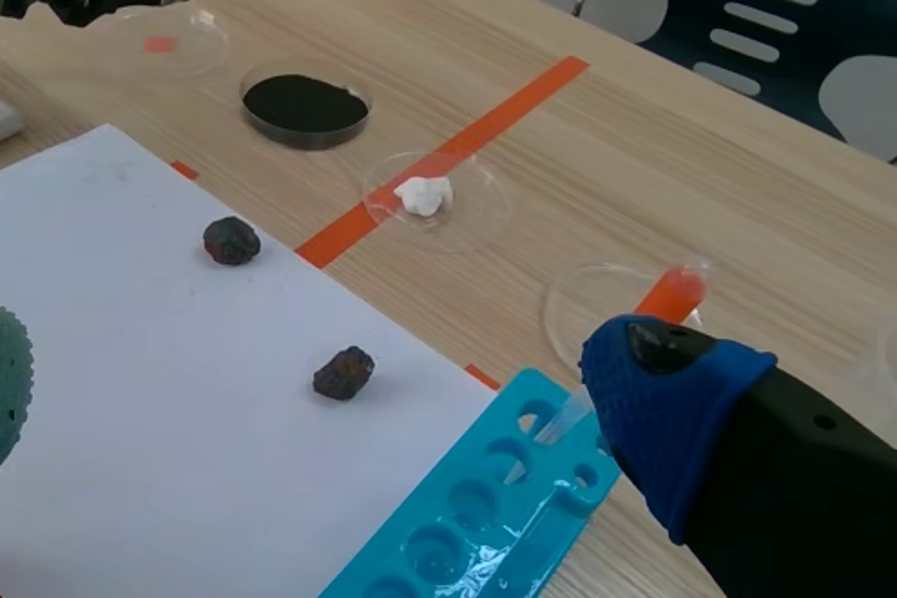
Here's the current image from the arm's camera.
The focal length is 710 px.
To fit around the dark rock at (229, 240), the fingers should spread 26mm.
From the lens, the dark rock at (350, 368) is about 335mm away.
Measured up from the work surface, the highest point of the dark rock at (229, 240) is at 20mm.
